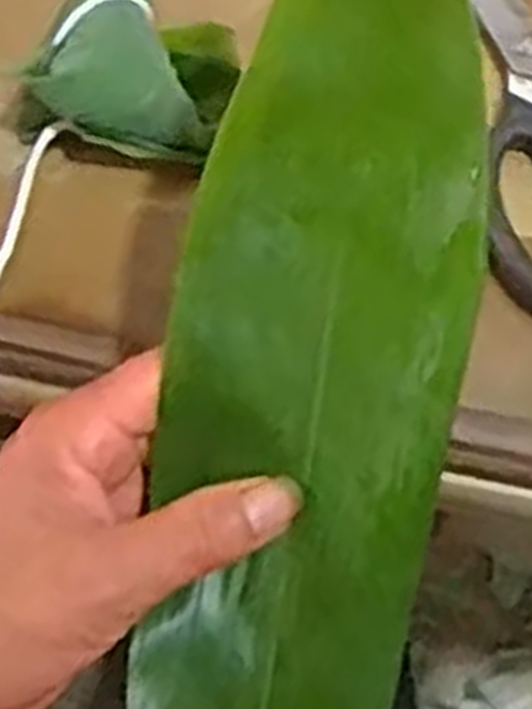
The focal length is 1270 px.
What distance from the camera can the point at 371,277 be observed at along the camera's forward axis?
1.148ft

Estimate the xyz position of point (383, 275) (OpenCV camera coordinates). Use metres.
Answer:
(0.032, -0.022, 0.349)

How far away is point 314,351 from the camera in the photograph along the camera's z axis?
35.7cm

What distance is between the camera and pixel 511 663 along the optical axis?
1.160m

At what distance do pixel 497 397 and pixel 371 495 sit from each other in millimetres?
85

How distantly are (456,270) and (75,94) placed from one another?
0.138 m

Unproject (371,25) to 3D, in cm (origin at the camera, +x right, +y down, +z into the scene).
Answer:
(2.7, -8.4, 31.9)

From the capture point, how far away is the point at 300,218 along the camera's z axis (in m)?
0.347

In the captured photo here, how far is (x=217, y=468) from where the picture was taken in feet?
1.203

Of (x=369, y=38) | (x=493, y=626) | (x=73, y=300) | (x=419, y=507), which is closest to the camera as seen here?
(x=369, y=38)

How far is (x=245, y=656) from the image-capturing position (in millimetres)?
367

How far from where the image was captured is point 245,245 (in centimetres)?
34.9

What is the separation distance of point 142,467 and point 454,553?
2.691ft

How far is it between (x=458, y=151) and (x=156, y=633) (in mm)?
158

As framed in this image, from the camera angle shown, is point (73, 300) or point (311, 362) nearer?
point (311, 362)

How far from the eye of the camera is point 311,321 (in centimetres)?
35.5

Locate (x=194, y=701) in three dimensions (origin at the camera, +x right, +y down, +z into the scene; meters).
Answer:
(-0.019, 0.094, 0.367)

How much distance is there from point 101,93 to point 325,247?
101 millimetres

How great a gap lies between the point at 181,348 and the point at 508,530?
33.06 inches

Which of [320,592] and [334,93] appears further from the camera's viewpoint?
[320,592]

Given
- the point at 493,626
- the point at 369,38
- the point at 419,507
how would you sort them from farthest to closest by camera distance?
1. the point at 493,626
2. the point at 419,507
3. the point at 369,38

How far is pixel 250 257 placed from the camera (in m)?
0.350

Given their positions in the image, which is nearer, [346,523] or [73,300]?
[346,523]
